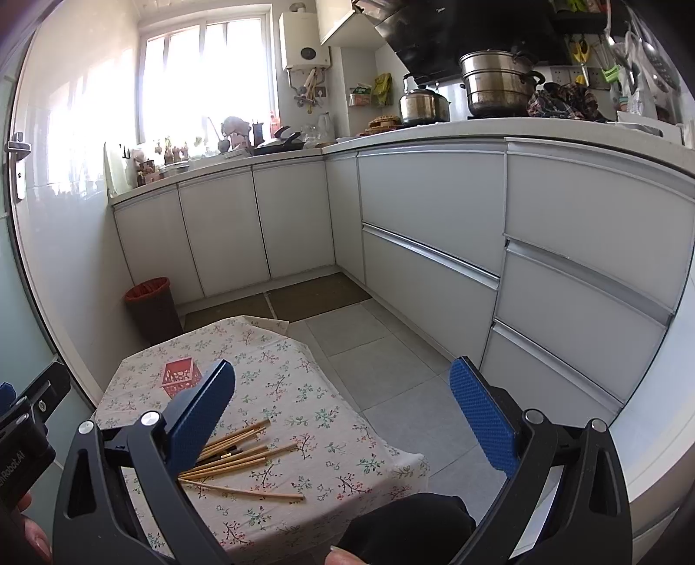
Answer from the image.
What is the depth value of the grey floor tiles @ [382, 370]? ~35.8 inches
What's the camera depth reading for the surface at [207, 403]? ~3.3 inches
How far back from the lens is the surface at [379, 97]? ~55.8 inches
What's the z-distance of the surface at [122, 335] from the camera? ~35.3 inches
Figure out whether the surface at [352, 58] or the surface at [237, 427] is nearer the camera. the surface at [237, 427]
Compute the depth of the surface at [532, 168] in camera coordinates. ~15.0 inches
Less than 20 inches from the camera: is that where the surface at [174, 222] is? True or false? false
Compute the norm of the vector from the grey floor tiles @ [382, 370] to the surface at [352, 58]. ~75.0 inches
